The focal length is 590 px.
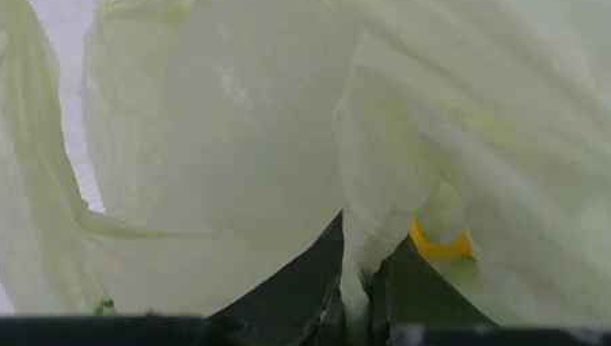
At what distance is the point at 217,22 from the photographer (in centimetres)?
21.2

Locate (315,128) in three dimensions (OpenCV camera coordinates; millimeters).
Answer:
(4, -16, 205)

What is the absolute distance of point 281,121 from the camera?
20.7 centimetres

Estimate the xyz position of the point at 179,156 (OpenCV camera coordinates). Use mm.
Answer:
(-43, -6, 218)

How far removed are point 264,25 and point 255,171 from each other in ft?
0.167

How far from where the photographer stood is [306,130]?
206mm

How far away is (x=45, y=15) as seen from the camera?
31.4 centimetres

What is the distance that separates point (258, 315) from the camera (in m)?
0.081

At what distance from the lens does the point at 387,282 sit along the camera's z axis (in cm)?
9.3

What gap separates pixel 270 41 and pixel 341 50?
0.083 feet

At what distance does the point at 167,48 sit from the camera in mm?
224

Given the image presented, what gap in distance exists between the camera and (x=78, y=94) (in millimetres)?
223

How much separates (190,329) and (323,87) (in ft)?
0.559

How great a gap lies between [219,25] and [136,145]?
5.3 cm

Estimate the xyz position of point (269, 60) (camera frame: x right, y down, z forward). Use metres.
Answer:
(-0.012, -0.039, 0.206)

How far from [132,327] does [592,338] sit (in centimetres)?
2.6

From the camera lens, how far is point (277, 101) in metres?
0.206
